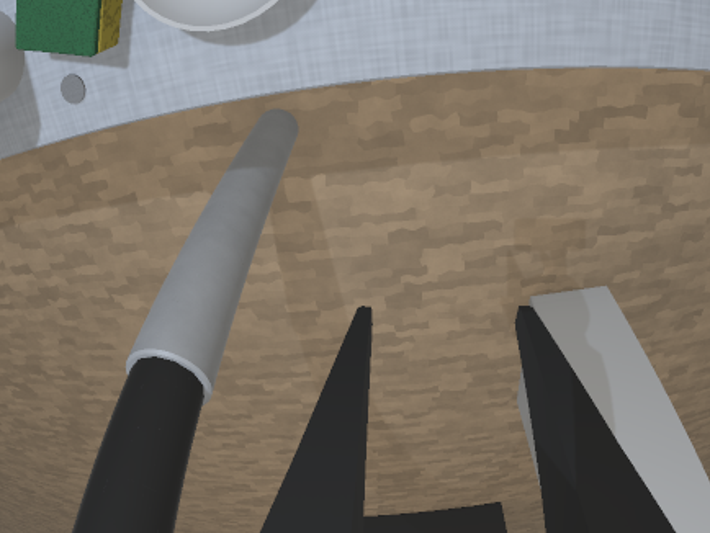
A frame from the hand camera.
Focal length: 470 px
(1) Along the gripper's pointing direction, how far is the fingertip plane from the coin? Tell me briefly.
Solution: Roughly 18.6 cm.
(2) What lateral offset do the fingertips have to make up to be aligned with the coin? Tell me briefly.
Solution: About 23.6 cm to the left, I think.
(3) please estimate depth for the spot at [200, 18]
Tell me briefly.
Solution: Roughly 22.2 cm.
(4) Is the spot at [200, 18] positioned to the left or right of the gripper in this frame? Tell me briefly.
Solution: Left, as far as I can tell.
